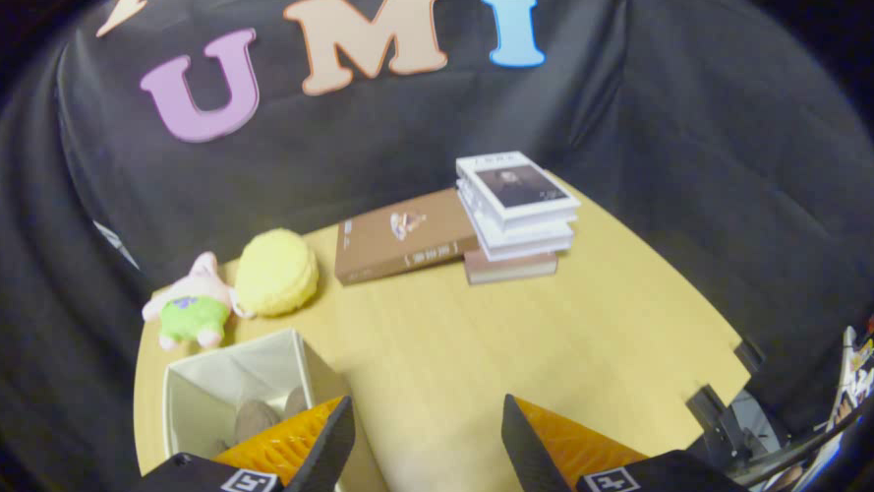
Question: Which way along the image's horizontal axis does the brown book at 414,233 need to go to meet the storage box at 257,369? Reply with left or right.
Answer: Left

Question: With respect to the camera, is the round yellow plush ball moved farther or closer when it's brought to the storage box at 257,369?
Answer: Closer

Question: Which is true of the brown book compared with the storage box at 257,369: it is farther from the camera, or it is closer to the camera?
Answer: Farther

